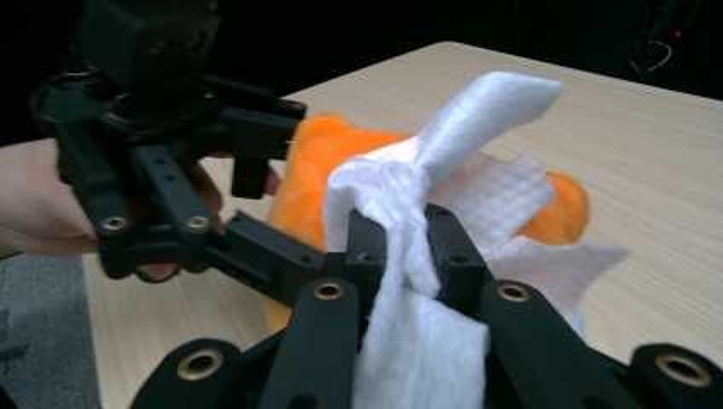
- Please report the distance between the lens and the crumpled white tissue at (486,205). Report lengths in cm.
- Approximately 12.1 cm
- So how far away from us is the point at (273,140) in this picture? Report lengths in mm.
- Approximately 183 mm
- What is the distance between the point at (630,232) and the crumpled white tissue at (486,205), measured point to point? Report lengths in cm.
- Approximately 20.7 cm
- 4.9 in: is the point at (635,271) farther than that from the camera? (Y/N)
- Y
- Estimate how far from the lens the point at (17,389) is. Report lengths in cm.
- Approximately 94.2 cm
